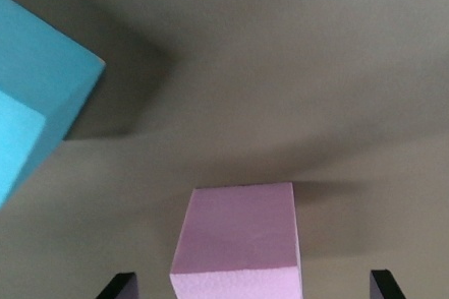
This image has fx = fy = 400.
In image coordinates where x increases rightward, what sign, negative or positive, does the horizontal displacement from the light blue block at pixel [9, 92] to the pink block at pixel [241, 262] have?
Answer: Positive.
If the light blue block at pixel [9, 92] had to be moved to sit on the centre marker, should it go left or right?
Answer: Right.
